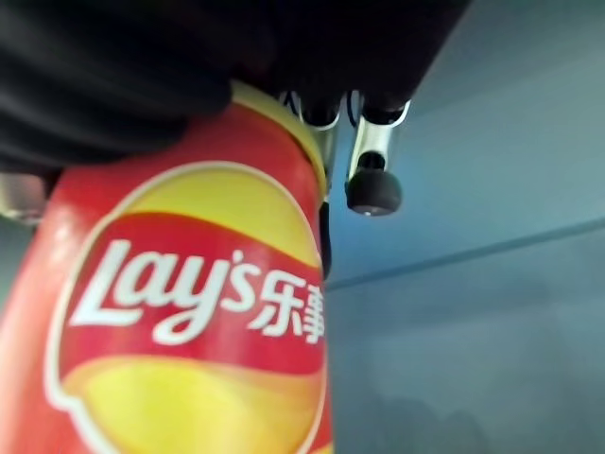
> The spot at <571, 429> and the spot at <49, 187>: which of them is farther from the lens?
That's the spot at <571, 429>.
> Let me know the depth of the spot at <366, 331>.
It's about 223 mm away.
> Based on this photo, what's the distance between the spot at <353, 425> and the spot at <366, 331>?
It comes to 65 mm.
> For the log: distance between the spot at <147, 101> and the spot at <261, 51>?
Around 24 mm, point to point.
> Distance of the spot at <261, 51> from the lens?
Roughly 59 mm from the viewpoint.
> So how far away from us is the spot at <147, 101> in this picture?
Estimated at 51 mm.
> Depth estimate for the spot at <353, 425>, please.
Roughly 212 mm.
